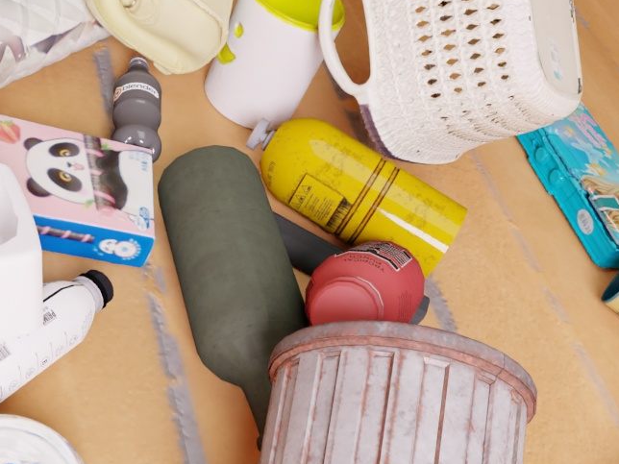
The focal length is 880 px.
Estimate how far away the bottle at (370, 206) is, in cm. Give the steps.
Edge pixels: (253, 131), (447, 251)
Actual span across the view ≈ 17.0 cm
Apparent span = sqrt((447 - 253)^2 + (251 - 131)^2) = 228 px
Depth = focal length * actual span / apparent span = 880 * 17.0 / 228 = 65.6 cm
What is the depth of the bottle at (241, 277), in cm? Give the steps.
Edge pixels: (183, 153), (259, 445)
Actual span across the view ≈ 18.8 cm
Apparent span = sqrt((259 - 183)^2 + (445 - 153)^2) = 302 px
Depth = focal length * actual span / apparent span = 880 * 18.8 / 302 = 54.8 cm
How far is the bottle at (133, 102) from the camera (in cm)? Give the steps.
Edge pixels: (137, 56), (136, 145)
Actual span across the view ≈ 6.6 cm
Apparent span = sqrt((137 - 136)^2 + (145 - 56)^2) = 89 px
Depth = focal length * actual span / apparent span = 880 * 6.6 / 89 = 65.3 cm
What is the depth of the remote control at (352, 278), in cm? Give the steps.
Edge pixels: (275, 215), (423, 319)
Actual span across the view ≈ 13.1 cm
Apparent span = sqrt((423 - 275)^2 + (319 - 215)^2) = 181 px
Depth = focal length * actual span / apparent span = 880 * 13.1 / 181 = 63.7 cm
